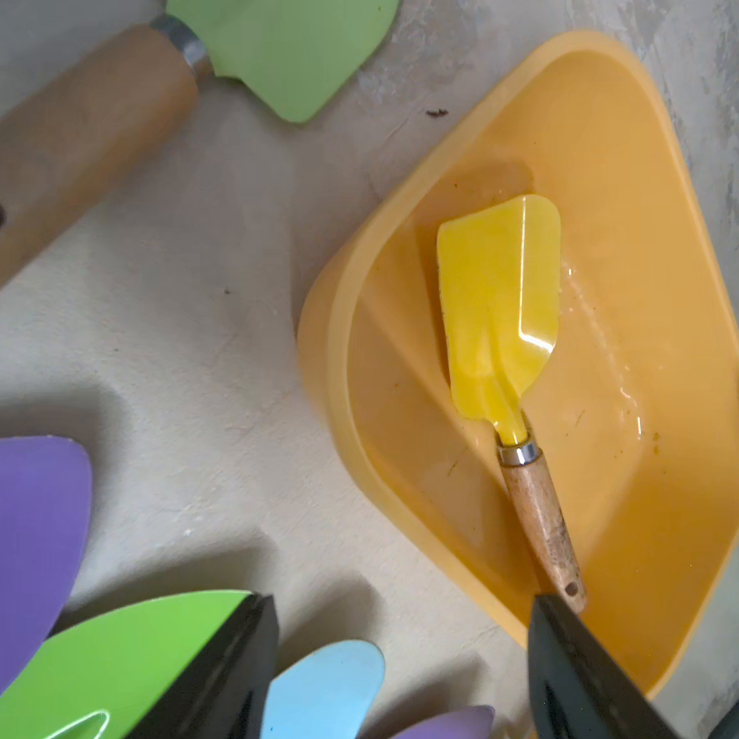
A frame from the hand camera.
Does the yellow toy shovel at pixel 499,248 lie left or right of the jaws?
right

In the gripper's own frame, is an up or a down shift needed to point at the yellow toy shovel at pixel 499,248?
up

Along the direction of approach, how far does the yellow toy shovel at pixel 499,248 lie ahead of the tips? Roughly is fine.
approx. 0.10 meters

